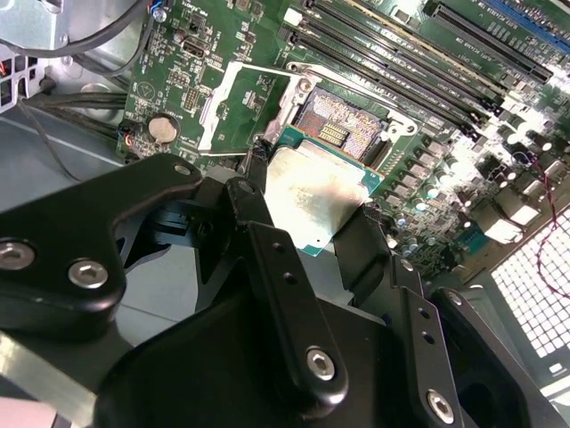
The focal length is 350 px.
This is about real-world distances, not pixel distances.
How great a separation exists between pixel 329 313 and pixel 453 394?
3.2cm

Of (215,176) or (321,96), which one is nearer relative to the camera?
(215,176)

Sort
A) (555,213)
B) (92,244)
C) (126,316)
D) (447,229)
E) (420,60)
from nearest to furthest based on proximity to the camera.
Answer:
(92,244), (126,316), (420,60), (555,213), (447,229)

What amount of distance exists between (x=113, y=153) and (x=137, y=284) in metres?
0.13

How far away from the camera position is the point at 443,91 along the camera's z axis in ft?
0.77

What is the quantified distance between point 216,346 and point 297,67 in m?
0.20

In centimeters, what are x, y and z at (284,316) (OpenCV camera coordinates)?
(0.0, 2.1, 7.0)

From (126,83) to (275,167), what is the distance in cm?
17.6

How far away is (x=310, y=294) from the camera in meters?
0.08

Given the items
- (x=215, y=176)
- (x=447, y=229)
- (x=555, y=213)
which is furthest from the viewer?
(x=447, y=229)

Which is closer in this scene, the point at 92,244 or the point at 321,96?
the point at 92,244

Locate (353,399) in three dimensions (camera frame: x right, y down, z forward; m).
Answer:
(0.014, 0.037, 0.069)

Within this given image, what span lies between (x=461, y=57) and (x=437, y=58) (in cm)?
1.5

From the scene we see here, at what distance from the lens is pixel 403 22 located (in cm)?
21.1

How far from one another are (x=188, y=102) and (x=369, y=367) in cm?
21.9

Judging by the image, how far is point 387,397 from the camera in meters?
0.07

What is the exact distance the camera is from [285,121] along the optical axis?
24.4 cm

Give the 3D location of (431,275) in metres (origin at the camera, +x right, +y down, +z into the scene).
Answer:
(0.142, 0.061, 0.338)

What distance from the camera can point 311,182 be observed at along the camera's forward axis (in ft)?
0.47

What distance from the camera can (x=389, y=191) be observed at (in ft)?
0.93

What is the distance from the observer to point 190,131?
259mm

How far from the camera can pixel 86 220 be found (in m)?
0.07

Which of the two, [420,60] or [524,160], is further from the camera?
[524,160]
